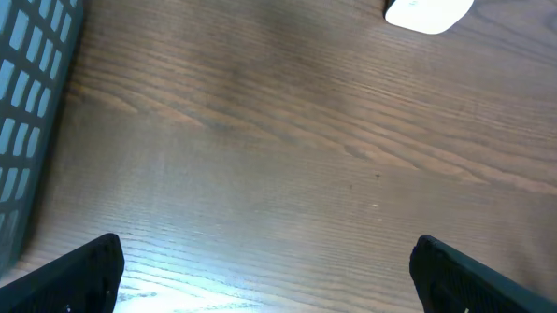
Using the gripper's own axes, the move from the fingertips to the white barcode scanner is 19.5 centimeters right, 6.9 centimeters up and 32.7 centimeters forward.
